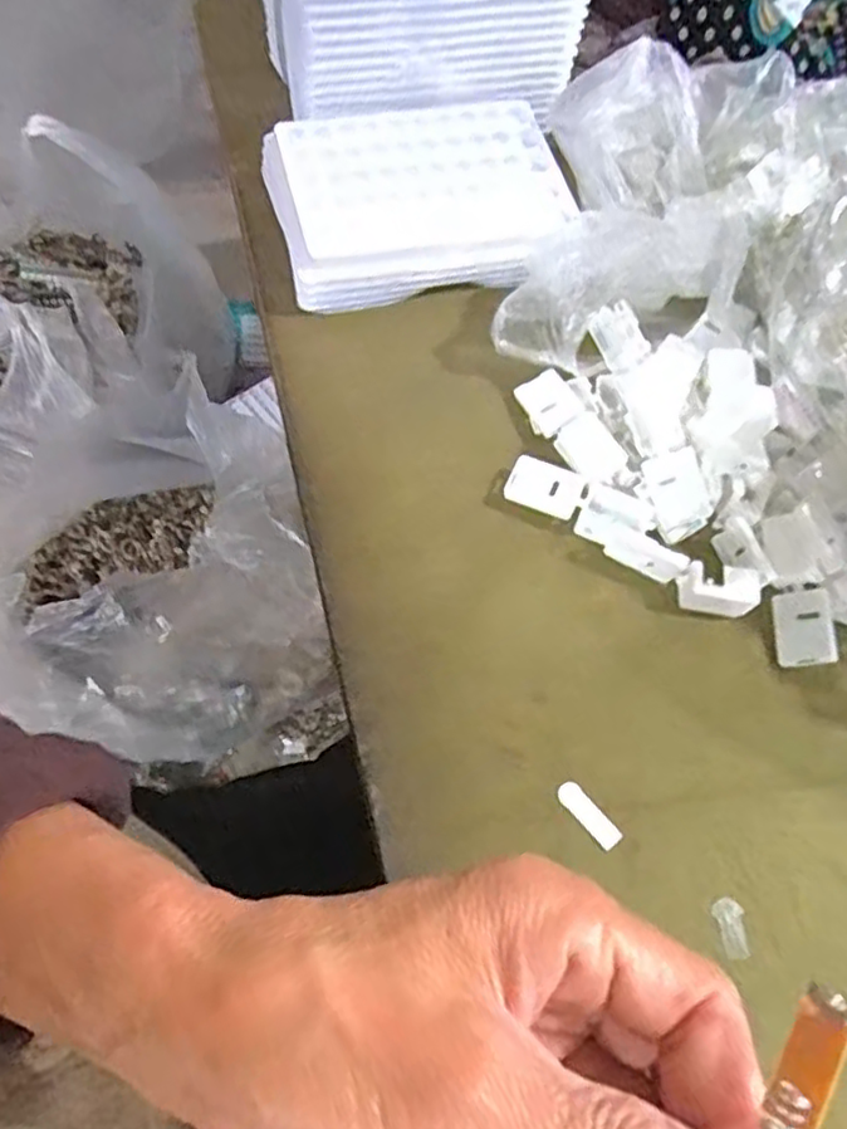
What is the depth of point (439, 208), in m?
0.333
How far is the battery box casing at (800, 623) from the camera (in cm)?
28.1
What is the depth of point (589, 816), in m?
0.250
